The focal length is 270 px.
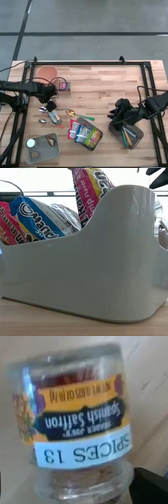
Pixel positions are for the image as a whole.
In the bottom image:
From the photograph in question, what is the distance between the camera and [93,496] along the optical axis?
0.10 m

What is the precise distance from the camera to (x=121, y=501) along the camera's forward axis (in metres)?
0.13

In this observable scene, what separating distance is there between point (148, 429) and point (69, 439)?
56 mm

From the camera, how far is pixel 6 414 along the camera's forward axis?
0.377 ft

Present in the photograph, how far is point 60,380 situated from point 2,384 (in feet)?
0.13

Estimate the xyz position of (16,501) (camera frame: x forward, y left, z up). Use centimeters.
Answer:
(12.4, 3.2, -3.9)

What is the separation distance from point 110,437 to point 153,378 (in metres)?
0.05

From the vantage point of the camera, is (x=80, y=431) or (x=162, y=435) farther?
(x=162, y=435)

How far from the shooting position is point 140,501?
0.327 ft

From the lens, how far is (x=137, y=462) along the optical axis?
0.13m

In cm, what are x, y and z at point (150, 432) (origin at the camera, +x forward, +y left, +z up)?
(13.2, -3.0, -0.6)

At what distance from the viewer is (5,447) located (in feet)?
0.39

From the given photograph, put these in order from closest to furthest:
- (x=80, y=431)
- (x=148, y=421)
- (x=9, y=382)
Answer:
1. (x=80, y=431)
2. (x=9, y=382)
3. (x=148, y=421)

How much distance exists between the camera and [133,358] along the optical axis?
0.403 feet

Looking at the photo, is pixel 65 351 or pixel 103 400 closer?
pixel 103 400

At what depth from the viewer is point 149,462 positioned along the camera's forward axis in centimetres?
13.4

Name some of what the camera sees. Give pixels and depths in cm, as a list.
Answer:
- spice jar (73, 434): 8.6 cm
